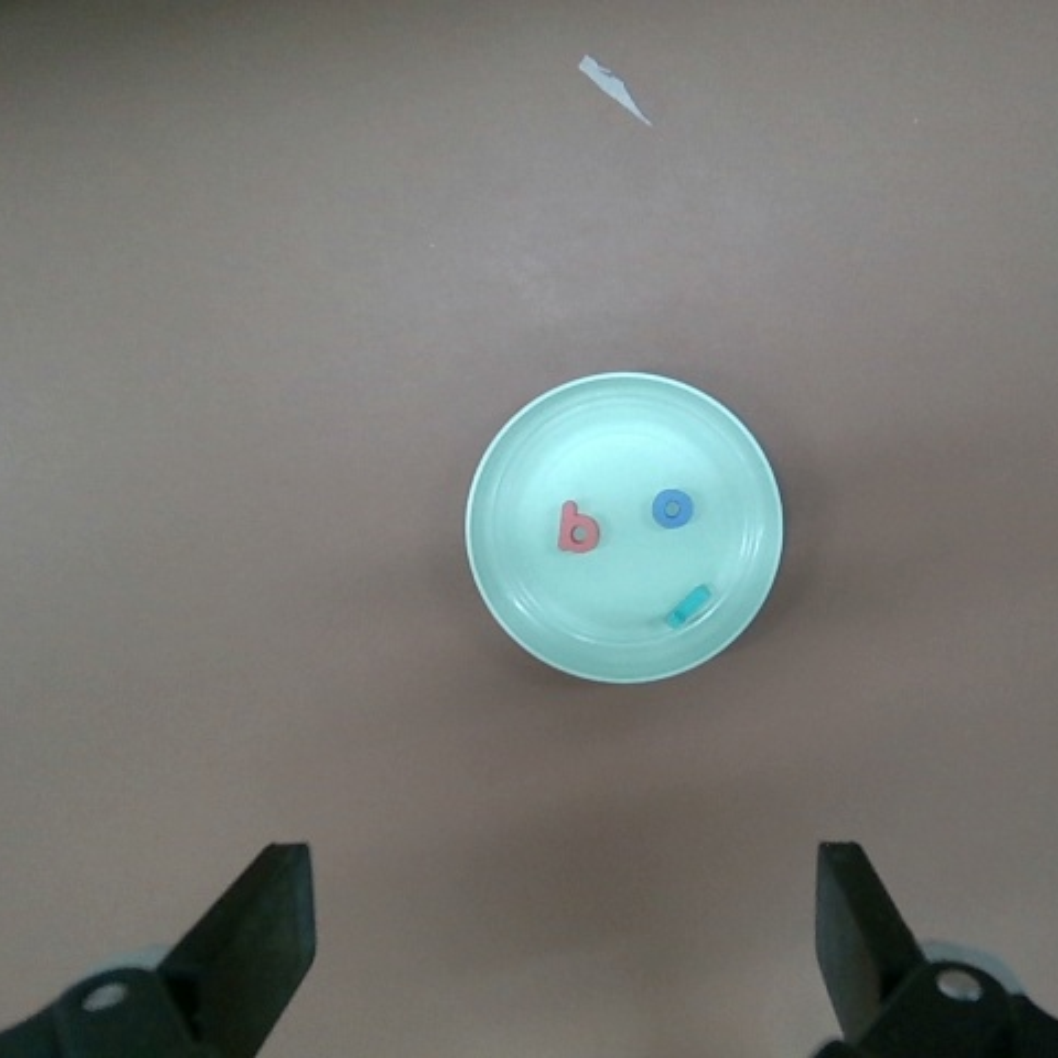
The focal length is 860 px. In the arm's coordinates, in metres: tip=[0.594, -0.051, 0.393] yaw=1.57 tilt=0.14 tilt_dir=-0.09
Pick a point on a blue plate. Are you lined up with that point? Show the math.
Blue plate: at (622, 501)
Spot straight below the gripper: (612, 496)
Error right in the picture ≈ 0.006 m
Error up in the picture ≈ -0.004 m
Picture right, in the arm's axes = (cos(yaw), sin(yaw)) = (cos(1.57), sin(1.57)) = (0.001, 1.000)
Picture up, in the arm's axes = (-sin(yaw), cos(yaw)) = (-1.000, 0.001)
Move = error right × picture right + error up × picture up = 0.006 × (0.001, 1.000) + (-0.004) × (-1.000, 0.001) = (0.004, 0.006) m
Goal = tip + move = (0.594, -0.051) + (0.004, 0.006) = (0.598, -0.045) m
Length of the move = √(0.004² + 0.006²) = 0.007 m
Lined up (within 0.02 m)? 0.007 < 0.02, so yes
